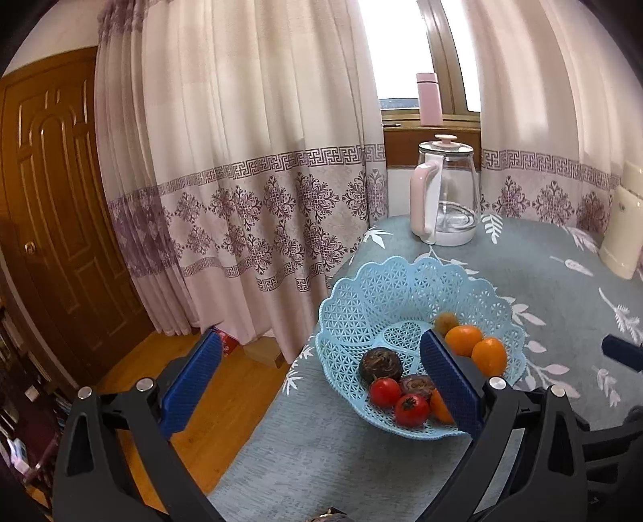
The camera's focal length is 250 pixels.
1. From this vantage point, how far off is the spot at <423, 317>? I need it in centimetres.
28.0 centimetres.
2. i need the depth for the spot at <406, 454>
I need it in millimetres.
150 millimetres.
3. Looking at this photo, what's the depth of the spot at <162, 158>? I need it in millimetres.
824 millimetres.
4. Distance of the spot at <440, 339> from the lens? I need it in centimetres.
9.4 centimetres.
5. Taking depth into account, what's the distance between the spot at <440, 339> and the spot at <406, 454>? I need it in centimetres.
13.9 centimetres.
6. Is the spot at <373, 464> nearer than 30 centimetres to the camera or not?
Yes.
